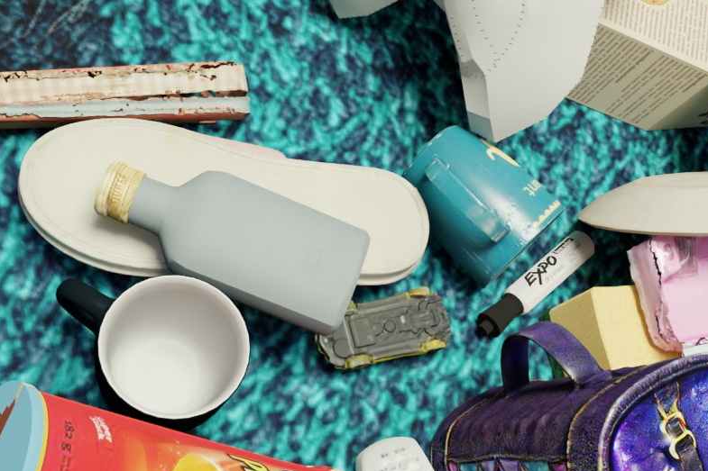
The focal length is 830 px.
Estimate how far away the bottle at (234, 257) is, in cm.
51.0
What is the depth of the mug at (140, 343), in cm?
50.7
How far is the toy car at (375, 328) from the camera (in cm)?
59.7
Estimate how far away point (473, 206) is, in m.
0.562
